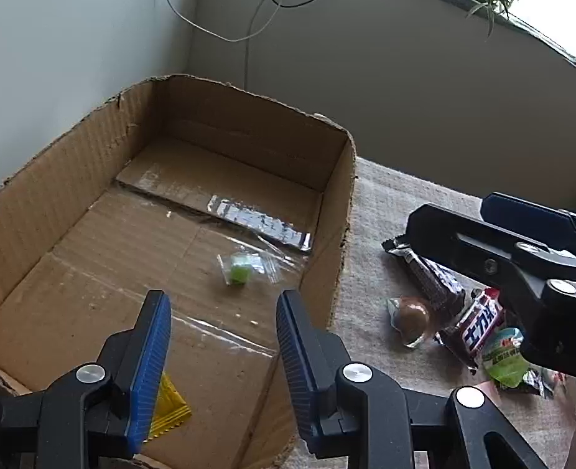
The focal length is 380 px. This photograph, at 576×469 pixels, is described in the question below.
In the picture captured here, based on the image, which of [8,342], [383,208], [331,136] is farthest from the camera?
[383,208]

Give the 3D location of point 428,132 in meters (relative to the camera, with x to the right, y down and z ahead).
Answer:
(0.311, -0.212, 0.775)

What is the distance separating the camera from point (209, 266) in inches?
9.39

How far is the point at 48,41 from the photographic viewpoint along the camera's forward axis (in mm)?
218

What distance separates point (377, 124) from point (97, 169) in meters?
0.651

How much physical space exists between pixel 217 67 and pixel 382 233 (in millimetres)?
557

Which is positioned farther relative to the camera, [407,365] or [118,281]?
[407,365]

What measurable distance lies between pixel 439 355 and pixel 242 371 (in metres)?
0.142

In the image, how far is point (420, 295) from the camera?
27.9 centimetres

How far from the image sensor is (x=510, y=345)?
0.246 metres

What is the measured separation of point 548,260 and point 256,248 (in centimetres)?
19.6

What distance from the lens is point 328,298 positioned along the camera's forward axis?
18.0cm

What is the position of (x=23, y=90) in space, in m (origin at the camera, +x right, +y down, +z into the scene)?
(-0.184, -0.101, 0.209)

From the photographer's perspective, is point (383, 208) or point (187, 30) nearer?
point (383, 208)

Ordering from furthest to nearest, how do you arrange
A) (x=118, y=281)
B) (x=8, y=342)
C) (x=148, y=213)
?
(x=148, y=213) → (x=118, y=281) → (x=8, y=342)

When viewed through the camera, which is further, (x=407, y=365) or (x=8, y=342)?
(x=407, y=365)

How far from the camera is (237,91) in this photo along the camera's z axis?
28.6cm

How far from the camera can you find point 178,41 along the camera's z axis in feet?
1.914

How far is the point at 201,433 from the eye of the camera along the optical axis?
16.5 centimetres

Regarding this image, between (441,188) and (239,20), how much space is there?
1.633 feet

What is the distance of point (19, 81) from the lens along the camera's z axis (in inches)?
7.90

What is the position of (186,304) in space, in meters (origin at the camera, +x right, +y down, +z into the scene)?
(-0.057, 0.041, 0.214)

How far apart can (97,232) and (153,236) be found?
3.8cm
